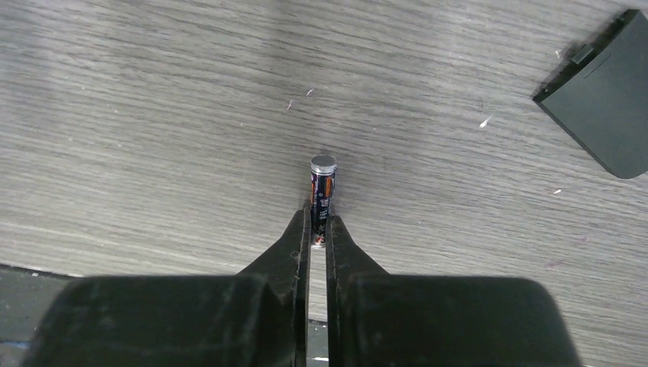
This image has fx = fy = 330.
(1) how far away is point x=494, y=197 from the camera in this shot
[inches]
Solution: ~6 inches
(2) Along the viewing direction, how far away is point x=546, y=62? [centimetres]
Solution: ~12 centimetres
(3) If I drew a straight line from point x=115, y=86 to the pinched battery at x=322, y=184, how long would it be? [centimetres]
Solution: ~9 centimetres
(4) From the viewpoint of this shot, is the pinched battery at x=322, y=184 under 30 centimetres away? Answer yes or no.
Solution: yes
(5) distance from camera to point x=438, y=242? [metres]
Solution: ~0.16 metres
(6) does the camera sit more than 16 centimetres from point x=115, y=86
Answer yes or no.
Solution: no
